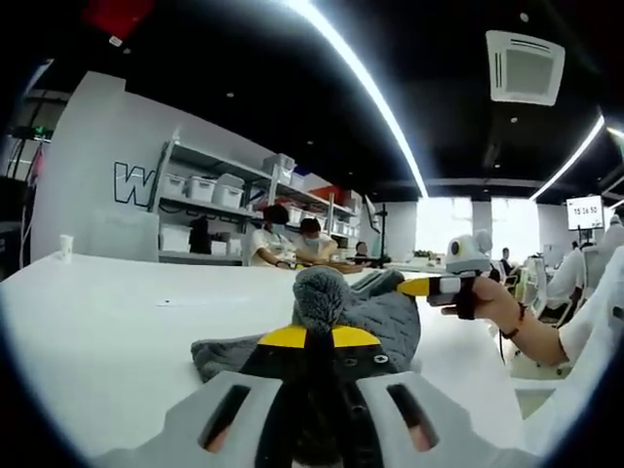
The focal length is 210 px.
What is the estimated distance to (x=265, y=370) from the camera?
0.066 meters

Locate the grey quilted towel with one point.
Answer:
[390, 322]

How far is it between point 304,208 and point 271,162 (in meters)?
1.393

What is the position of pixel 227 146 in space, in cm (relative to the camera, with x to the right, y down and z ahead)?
(-134.1, -132.7, 274.8)

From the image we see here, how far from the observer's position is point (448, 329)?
13.45 inches

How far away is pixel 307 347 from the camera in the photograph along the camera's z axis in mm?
88

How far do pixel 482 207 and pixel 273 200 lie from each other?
5.590 m

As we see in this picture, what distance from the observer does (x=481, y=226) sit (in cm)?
440.5

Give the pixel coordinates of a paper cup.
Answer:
(65,243)

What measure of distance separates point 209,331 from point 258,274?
0.666m

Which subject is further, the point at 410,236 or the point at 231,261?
the point at 410,236

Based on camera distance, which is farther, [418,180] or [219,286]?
[418,180]

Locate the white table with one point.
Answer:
(98, 322)

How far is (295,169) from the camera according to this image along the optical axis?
13.347 ft

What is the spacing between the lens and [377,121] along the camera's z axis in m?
2.645

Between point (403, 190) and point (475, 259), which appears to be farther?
point (403, 190)

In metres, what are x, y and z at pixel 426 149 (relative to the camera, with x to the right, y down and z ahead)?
(2.084, -1.581, 3.248)

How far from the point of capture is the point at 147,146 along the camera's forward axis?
172.7 centimetres

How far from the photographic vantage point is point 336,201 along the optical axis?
197.04 inches

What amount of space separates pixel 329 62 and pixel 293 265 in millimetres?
2046
